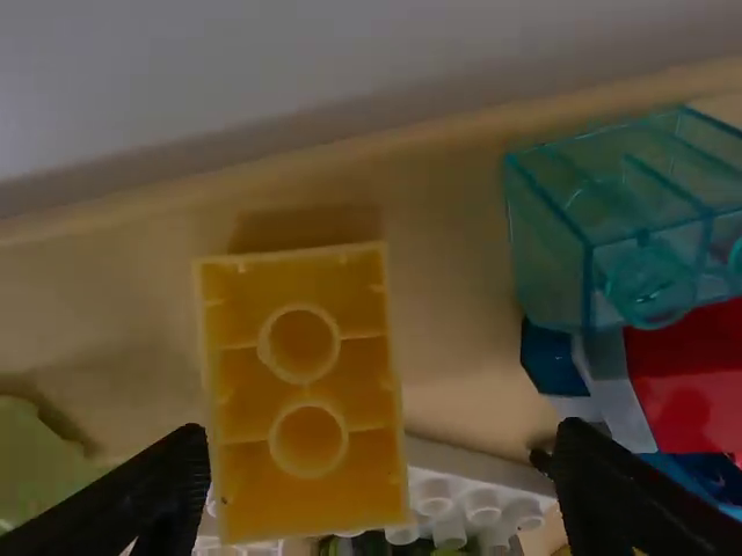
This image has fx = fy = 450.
**Question:** Is the yellow block on the left or right of the gripper as seen in the photo?
A: right B: left
**Answer:** B

**Question:** Homework: given the wrist camera view, must the robot's hand move up or down to point directly at the yellow block?
A: down B: up
**Answer:** B

